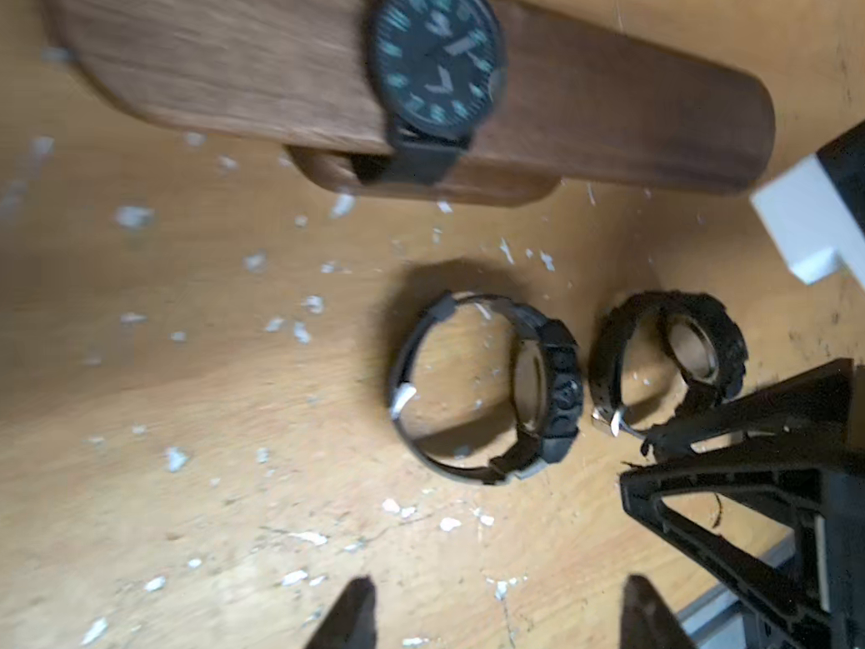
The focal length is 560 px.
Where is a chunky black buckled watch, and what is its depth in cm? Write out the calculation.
Location: (547, 386)
Edges: (391, 370), (582, 408)
Apparent size = √((582 − 391)² + (408 − 370)²) = 195 px
Actual size ≈ 7.8 cm
Depth = focal length × actual size / apparent size = 560 × 7.8 / 195 = 22.4 cm
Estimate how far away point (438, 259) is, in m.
0.250
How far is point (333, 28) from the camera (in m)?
0.140
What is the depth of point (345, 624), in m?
0.079
